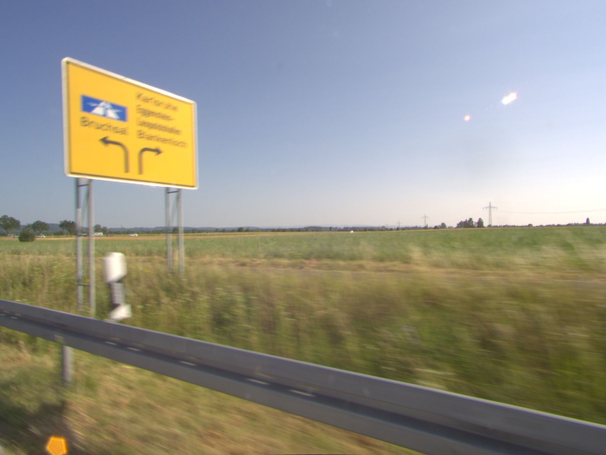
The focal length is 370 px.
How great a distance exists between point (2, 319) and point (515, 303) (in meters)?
6.03

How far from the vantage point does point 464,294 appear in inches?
188

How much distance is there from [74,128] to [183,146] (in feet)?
6.76

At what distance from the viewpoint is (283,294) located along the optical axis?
18.6 feet

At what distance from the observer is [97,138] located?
620 cm

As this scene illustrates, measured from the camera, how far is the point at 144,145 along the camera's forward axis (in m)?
6.93

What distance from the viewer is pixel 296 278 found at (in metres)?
6.33

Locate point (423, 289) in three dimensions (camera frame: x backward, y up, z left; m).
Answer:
(-5.05, -0.82, -1.66)

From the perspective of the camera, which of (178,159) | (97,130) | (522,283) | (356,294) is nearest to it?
(522,283)

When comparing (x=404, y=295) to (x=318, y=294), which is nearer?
(x=404, y=295)

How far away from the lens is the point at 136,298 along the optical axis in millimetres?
3262

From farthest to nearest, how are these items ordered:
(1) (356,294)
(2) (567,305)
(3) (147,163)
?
(3) (147,163) > (1) (356,294) > (2) (567,305)

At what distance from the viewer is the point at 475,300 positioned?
4.63 m

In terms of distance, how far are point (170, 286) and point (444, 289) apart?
480 centimetres

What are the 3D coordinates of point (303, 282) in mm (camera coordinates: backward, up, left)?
(-5974, -854, -18)

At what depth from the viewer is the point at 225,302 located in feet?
18.4

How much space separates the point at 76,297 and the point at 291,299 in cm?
509

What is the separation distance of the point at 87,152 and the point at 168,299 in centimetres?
261

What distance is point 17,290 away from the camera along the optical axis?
8.99 meters

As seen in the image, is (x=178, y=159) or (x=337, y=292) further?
(x=178, y=159)

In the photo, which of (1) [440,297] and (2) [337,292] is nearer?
(1) [440,297]

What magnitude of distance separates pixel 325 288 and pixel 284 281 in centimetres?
74

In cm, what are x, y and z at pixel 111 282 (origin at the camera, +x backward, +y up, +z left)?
(-320, -45, 163)
